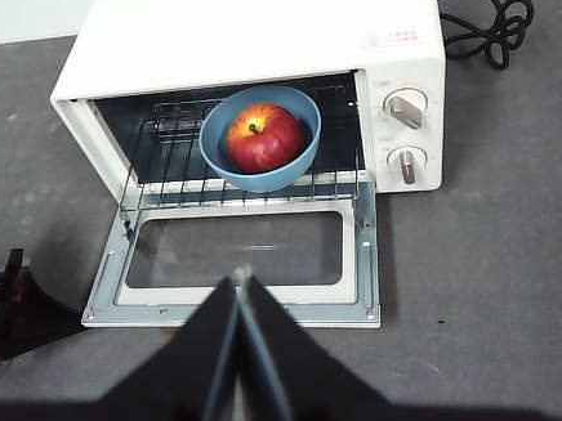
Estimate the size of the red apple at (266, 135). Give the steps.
Physical size: about 6.8 cm
Opposite edges: (235, 161), (291, 116)
Size in the image = sqrt((291 - 235)^2 + (161 - 116)^2) = 72 px
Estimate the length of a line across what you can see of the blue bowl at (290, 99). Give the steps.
Physical size: about 10.5 cm
Opposite edges: (227, 99), (302, 174)
Size in the image = sqrt((302 - 227)^2 + (174 - 99)^2) = 106 px
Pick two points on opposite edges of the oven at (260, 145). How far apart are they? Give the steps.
Physical size: about 35.5 cm
Opposite edges: (94, 169), (442, 120)
Size in the image = sqrt((442 - 94)^2 + (169 - 120)^2) = 351 px
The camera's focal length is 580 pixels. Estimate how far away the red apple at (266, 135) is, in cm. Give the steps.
Depth = focal length * physical size / size in the image = 580 * 6.8 / 72 = 54.8 cm
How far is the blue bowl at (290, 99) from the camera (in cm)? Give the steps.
Depth = focal length * physical size / size in the image = 580 * 10.5 / 106 = 57.5 cm
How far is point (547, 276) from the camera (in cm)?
54.5
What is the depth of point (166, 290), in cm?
59.3
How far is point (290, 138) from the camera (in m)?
0.537
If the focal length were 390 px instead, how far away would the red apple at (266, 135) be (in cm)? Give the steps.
Depth = focal length * physical size / size in the image = 390 * 6.8 / 72 = 36.8 cm
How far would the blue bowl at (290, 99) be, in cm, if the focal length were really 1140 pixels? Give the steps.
Depth = focal length * physical size / size in the image = 1140 * 10.5 / 106 = 112.9 cm
